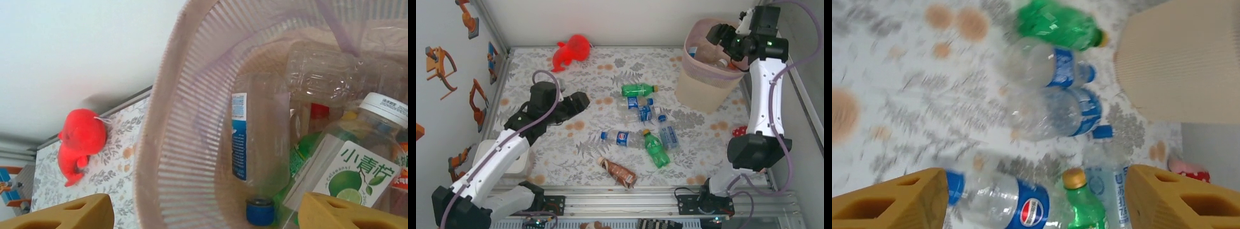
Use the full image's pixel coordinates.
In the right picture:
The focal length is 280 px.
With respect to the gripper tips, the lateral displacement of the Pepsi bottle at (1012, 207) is 21 millimetres left.
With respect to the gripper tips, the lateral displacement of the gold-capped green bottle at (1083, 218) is 63 millimetres right.
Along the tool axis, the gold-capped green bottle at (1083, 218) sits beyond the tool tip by 170 millimetres.
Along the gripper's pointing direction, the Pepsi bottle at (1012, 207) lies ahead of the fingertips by 121 millimetres.
